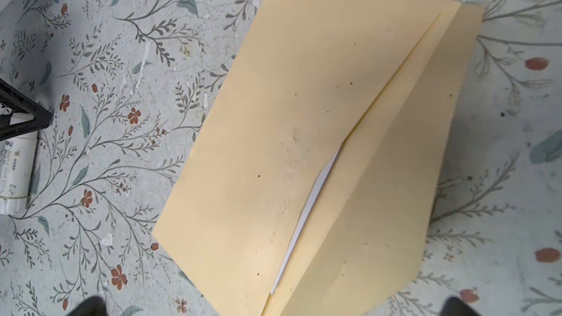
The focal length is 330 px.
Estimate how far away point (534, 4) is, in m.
0.152
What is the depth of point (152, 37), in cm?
27.6
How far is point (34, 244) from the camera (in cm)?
33.4
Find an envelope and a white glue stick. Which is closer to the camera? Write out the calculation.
Envelope: pixel (336, 99), depth ≈ 19.2 cm
White glue stick: pixel (21, 145), depth ≈ 33.2 cm
Depths: 19.2 < 33.2
Closer: envelope
